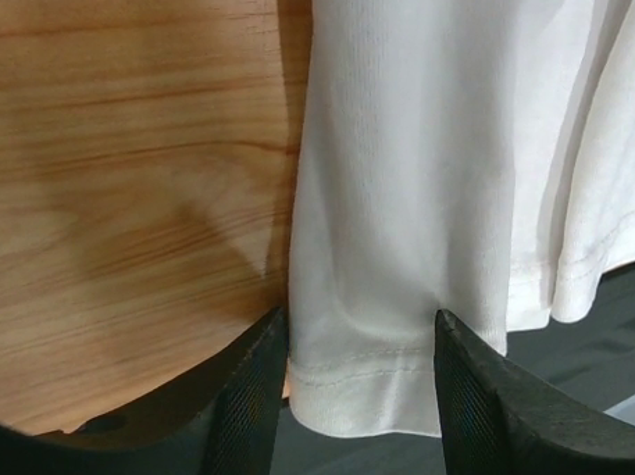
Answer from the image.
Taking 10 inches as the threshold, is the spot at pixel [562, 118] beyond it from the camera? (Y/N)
N
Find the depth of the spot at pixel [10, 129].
0.097 metres
